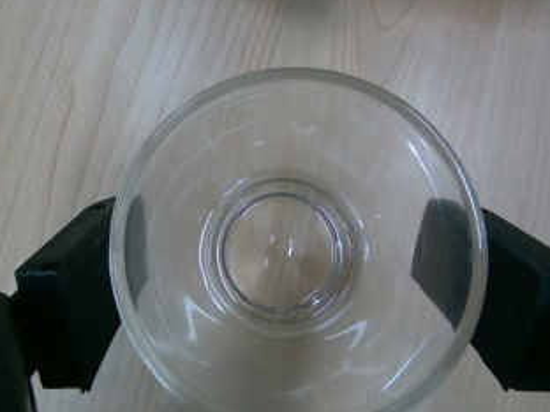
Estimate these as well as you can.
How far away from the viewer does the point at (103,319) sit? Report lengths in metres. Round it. 0.08
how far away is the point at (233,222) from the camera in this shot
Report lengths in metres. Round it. 0.15
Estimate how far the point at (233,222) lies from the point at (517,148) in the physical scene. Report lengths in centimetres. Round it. 12
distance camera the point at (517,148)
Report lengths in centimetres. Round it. 16
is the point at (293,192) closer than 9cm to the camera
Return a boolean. False
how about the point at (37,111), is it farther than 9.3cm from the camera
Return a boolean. True
